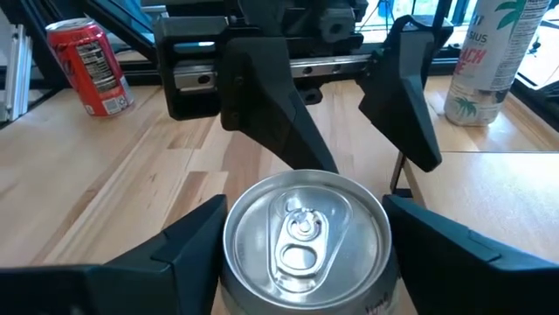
distant one of the red can at (87, 65), the spot at (172, 212): The red can at (87, 65).
the spot at (510, 170) depth estimate: 8.5 inches.
distance between the spot at (338, 282) and the red can at (87, 65): 16.5 inches.
the spot at (78, 275) depth (from camera): 1.3 inches.
the spot at (78, 275) to the spot at (297, 250) dist: 2.4 inches.
